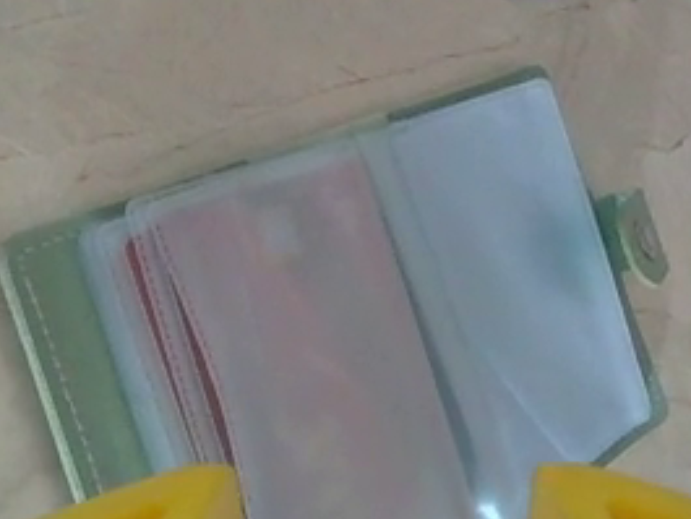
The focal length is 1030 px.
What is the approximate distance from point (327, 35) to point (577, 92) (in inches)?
3.57

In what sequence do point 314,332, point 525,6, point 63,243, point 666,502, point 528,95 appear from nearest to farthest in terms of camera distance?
point 666,502
point 63,243
point 314,332
point 528,95
point 525,6

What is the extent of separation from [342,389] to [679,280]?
132 millimetres

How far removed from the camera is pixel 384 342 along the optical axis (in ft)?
0.776

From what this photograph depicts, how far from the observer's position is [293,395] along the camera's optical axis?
22.0 centimetres

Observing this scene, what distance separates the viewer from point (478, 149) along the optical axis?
0.257 meters

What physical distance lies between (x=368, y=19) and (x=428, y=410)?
9.6 centimetres

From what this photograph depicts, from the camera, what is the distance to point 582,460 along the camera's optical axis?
0.268 m

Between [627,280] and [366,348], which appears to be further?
[627,280]

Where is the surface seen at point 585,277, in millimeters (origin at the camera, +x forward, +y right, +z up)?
(278, 65, -5)

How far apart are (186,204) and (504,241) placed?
0.296ft

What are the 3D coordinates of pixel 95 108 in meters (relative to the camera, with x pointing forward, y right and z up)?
(0.205, -0.050, 0.031)

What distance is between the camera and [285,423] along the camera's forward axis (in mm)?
218

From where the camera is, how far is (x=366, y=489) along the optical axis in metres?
0.228

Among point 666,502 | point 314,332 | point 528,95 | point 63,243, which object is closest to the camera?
point 666,502

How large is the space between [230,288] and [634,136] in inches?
6.08

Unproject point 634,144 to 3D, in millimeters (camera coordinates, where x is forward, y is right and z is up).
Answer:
(308, 88, 35)

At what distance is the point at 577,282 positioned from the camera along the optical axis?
0.275 m

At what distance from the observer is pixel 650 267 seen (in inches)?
11.78

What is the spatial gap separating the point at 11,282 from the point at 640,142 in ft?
0.649

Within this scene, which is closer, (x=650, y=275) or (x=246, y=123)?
(x=246, y=123)

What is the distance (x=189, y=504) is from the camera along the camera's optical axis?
0.084 m

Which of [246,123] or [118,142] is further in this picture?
[246,123]
